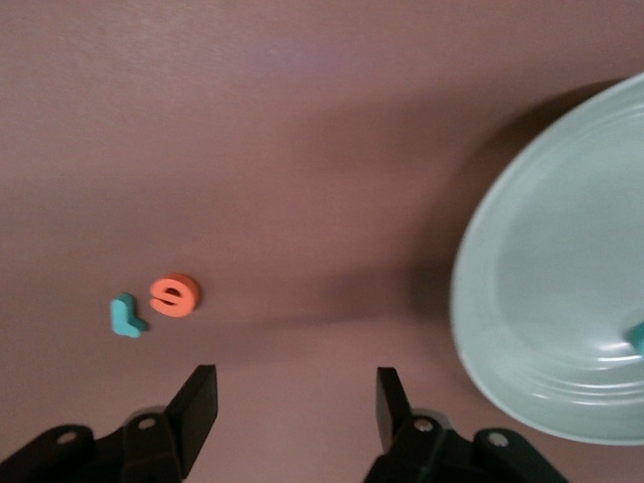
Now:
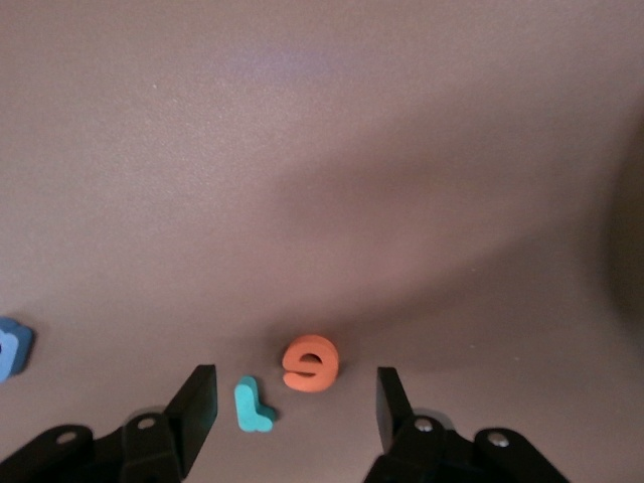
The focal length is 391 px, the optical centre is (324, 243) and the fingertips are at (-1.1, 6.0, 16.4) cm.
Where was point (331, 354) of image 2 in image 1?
[189, 292]
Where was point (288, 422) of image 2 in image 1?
[155, 333]
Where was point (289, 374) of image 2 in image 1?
[155, 300]
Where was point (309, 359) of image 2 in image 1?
[171, 292]
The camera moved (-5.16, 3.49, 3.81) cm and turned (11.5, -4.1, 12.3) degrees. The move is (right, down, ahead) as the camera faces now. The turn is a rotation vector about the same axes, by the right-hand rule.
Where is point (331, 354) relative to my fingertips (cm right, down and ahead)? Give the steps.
Match in image 1: (189, 292)
Lens distortion: small
With the camera's turn undone = (189, 292) rotated by (-11.5, 4.1, -12.3) degrees = (236, 399)
Disparity in x = 236 - 331 = -95 px
Pixels from centre = 236 - 324 = -88 px
Depth = (focal length · move right - pixels from centre · move ahead) / disparity = (391 · (-5.16) - (-88) · 3.81) / (-95) = (-2017.56 - (-335.28)) / (-95) = -1682.28 / (-95) = 17.7 cm
Right of the camera = (x - centre x) · depth / focal length = (331 - 324) · 17.7 / 391 = 0.3 cm
Down from the camera = (y - centre y) · depth / focal length = (354 - 243) · 17.7 / 391 = 5.0 cm
Offset = (right, down, depth) - fingertips = (0.3, 5.0, 17.7) - (-1.1, 6.0, 16.4) = (1.4, -1.0, 1.3) cm
If I closed now, would that point be between the fingertips? maybe
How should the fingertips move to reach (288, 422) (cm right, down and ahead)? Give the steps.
Match in image 1: (155, 333)
Lens distortion: small
With the camera's turn undone = (155, 333) rotated by (-11.5, 4.1, -12.3) degrees = (208, 450)
Disparity in x = 208 - 288 = -80 px
Pixels from centre = 208 - 324 = -116 px
Depth = (focal length · move right - pixels from centre · move ahead) / disparity = (391 · (-5.16) - (-116) · 3.81) / (-80) = (-2017.56 - (-441.96)) / (-80) = -1575.6 / (-80) = 19.7 cm
Right of the camera = (x - centre x) · depth / focal length = (288 - 324) · 19.7 / 391 = -1.8 cm
Down from the camera = (y - centre y) · depth / focal length = (422 - 243) · 19.7 / 391 = 9.0 cm
Offset = (right, down, depth) - fingertips = (-1.8, 9.0, 19.7) - (-1.1, 6.0, 16.4) = (-0.7, 3.0, 3.3) cm
If I closed now, would that point be between the fingertips? no
